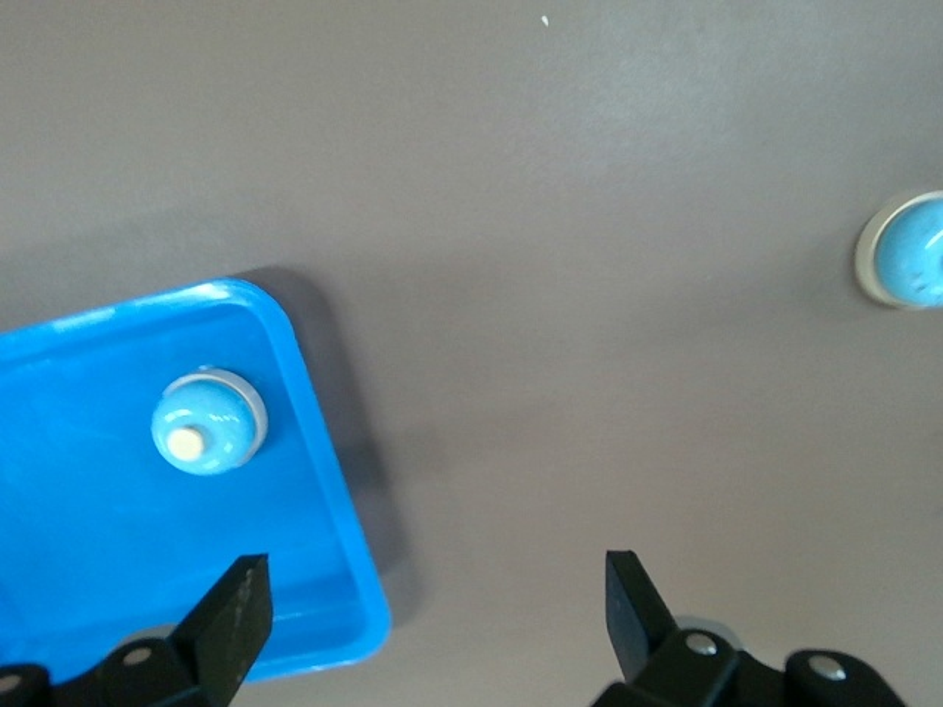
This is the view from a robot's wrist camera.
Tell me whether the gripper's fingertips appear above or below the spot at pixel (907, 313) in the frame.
below
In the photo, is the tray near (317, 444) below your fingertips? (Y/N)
N
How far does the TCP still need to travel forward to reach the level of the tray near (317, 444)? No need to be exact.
approx. 0.17 metres
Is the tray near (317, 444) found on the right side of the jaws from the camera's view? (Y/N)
N
